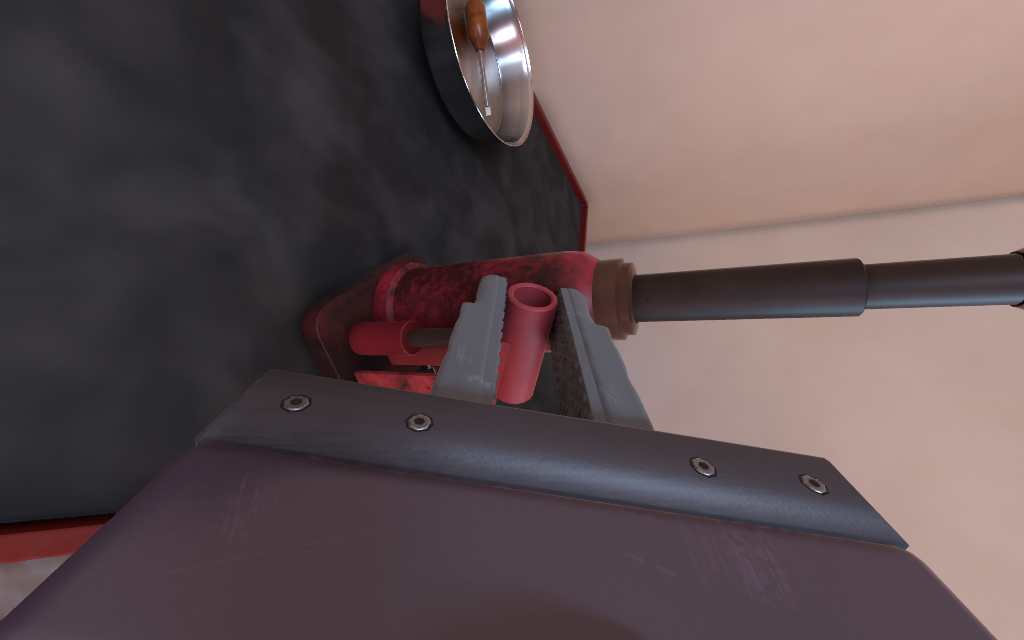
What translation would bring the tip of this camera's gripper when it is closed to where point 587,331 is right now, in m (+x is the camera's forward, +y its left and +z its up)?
(-0.046, -0.019, -0.011)

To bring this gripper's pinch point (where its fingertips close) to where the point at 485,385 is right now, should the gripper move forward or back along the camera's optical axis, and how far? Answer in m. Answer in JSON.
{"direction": "back", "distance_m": 0.085}

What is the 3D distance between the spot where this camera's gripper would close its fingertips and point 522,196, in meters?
0.321

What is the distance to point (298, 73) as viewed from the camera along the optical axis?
0.705ft

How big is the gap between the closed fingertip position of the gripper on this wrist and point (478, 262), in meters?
0.058

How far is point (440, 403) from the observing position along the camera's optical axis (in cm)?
7.3

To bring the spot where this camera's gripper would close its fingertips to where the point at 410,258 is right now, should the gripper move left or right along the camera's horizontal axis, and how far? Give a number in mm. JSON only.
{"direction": "left", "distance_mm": 77}

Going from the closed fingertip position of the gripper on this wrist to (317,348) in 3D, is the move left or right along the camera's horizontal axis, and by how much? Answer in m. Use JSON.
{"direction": "left", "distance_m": 0.111}

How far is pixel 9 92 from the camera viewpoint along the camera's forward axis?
4.92 inches

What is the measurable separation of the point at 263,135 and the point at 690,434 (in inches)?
27.34

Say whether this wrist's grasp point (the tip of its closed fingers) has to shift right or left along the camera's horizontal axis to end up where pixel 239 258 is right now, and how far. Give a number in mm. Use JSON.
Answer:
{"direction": "left", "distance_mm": 134}

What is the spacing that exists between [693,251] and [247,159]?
741 millimetres

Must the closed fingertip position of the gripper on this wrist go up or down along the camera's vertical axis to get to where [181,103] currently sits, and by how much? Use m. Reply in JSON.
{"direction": "up", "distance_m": 0.084}

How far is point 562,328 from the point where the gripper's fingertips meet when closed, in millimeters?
35

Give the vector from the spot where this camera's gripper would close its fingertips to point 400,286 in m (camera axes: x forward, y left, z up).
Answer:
(0.054, 0.075, 0.014)

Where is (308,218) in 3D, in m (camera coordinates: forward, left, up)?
(0.218, 0.111, 0.056)

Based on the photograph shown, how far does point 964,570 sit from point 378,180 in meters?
0.800

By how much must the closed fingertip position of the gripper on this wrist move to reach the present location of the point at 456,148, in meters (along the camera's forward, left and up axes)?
(0.165, 0.057, 0.144)

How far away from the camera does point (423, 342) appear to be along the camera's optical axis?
0.205 meters

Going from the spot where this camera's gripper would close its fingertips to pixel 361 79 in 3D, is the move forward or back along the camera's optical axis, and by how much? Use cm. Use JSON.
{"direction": "forward", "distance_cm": 6.9}
